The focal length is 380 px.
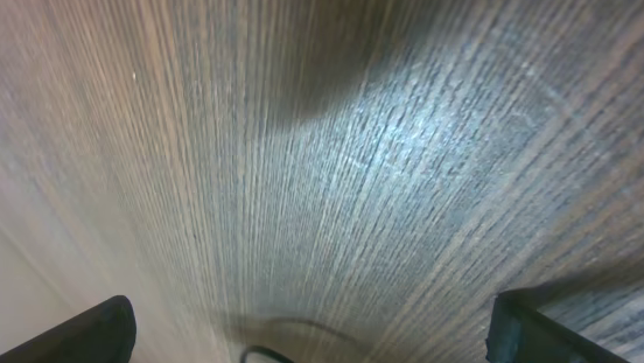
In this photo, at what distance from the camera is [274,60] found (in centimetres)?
8.4

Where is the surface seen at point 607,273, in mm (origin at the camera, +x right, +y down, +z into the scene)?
(57, 18, 76)

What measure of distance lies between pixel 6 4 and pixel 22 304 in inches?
24.38

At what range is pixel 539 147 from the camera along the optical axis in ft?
0.219

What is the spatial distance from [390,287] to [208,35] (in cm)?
8.7

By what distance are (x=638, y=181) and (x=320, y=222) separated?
0.246 ft

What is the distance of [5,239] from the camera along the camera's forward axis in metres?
0.492

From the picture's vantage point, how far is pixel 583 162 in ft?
0.212

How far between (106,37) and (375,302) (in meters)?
0.118

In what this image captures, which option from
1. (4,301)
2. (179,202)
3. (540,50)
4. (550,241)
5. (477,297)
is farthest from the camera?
(4,301)

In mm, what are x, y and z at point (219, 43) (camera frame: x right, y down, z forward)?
(-24, -33, 89)

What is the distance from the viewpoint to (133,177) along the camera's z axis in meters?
0.164

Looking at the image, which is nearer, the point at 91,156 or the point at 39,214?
the point at 91,156

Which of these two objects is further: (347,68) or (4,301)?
(4,301)

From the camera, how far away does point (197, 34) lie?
91mm

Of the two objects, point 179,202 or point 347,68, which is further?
point 179,202

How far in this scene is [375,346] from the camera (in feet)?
0.482

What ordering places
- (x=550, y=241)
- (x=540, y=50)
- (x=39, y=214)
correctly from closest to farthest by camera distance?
(x=540, y=50), (x=550, y=241), (x=39, y=214)

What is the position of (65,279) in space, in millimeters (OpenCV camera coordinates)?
(-315, 121, 459)

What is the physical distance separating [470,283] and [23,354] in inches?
3.72

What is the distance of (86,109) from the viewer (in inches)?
5.74

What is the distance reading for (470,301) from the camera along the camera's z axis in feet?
0.335
